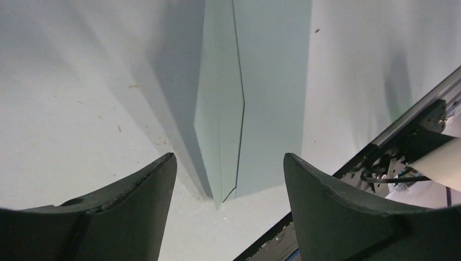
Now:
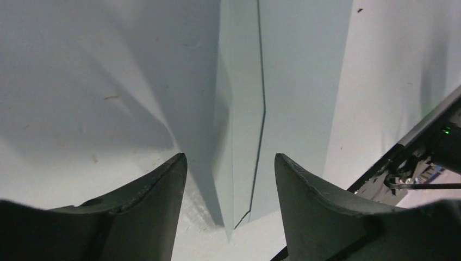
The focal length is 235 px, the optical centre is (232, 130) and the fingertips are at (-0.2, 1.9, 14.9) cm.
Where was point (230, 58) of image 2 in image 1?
[214, 62]
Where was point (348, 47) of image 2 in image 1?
[311, 57]
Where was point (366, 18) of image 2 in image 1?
[324, 36]
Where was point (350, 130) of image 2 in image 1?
[322, 126]
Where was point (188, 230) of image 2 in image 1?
[184, 197]
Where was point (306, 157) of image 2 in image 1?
[284, 147]
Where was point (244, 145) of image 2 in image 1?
[228, 131]
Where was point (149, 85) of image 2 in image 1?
[159, 80]
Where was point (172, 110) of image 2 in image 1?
[174, 99]
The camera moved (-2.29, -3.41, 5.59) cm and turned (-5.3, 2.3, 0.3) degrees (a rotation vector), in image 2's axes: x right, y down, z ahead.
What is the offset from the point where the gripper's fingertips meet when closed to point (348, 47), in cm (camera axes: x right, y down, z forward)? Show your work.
In image 1: (311, 57)
Lens distortion: small
Corrected for the turn = (311, 57) rotated by (5.3, -2.3, -0.3) degrees = (303, 33)
Shift in x = 303 - 348 = -45 px
Pixels from centre = 303 - 232 = 71 px
Depth = (focal length · move right - pixels from centre · move ahead) / shift = (235 · (-2.29) - 71 · 5.59) / (-45) = (-538.15 - 396.89) / (-45) = -935.04 / (-45) = 20.8 cm
Right of the camera ≈ 10.4 cm
Down from the camera ≈ -7.5 cm
Offset = (right, down, depth) - fingertips = (10.4, -7.5, 20.8) - (-0.2, 1.9, 14.9) = (10.6, -9.4, 5.9) cm
If I closed now, would that point be between the fingertips? no
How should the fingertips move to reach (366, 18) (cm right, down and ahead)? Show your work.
In image 1: (324, 36)
Lens distortion: small
Corrected for the turn = (324, 36) rotated by (5.3, -2.3, -0.3) degrees = (316, 11)
Shift in x = 316 - 366 = -50 px
Pixels from centre = 316 - 232 = 84 px
Depth = (focal length · move right - pixels from centre · move ahead) / shift = (235 · (-2.29) - 84 · 5.59) / (-50) = (-538.15 - 469.56) / (-50) = -1007.71 / (-50) = 20.2 cm
Right of the camera ≈ 11.7 cm
Down from the camera ≈ -9.8 cm
Offset = (right, down, depth) - fingertips = (11.7, -9.8, 20.2) - (-0.2, 1.9, 14.9) = (11.9, -11.7, 5.3) cm
If I closed now, would that point be between the fingertips? no
